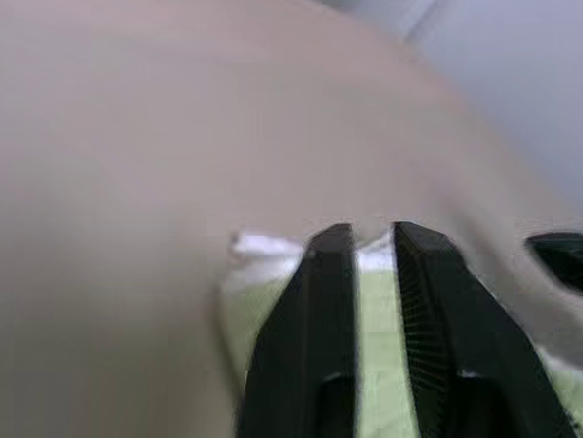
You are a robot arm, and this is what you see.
Seen from the camera, the surface at x=265, y=330 lies at a depth of 70mm.
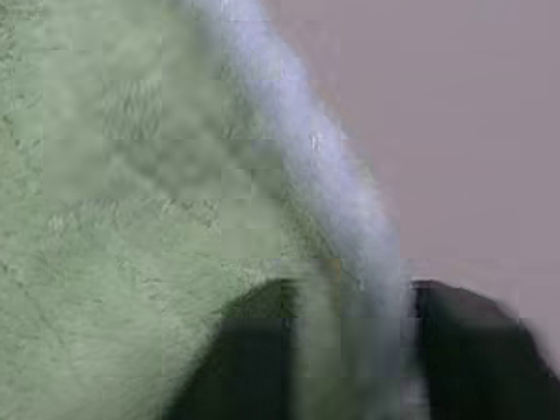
Seen from the camera, the white edging at x=337, y=210 lies at a depth of 99mm.
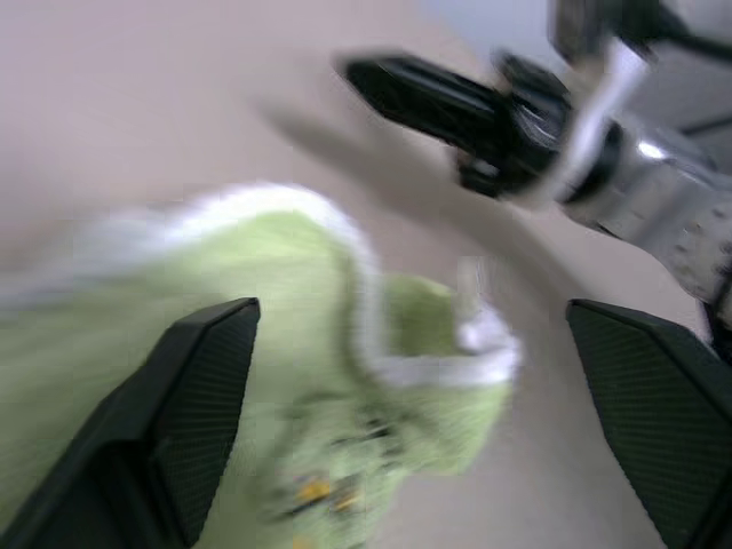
Seen from the camera, the surface at x=623, y=437 lies at a depth of 82mm.
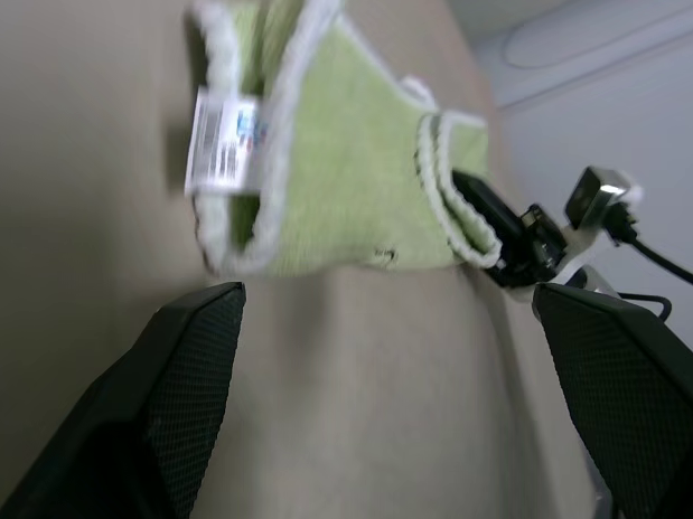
Seen from the camera, the white label at x=223, y=142 lies at a depth of 127mm.
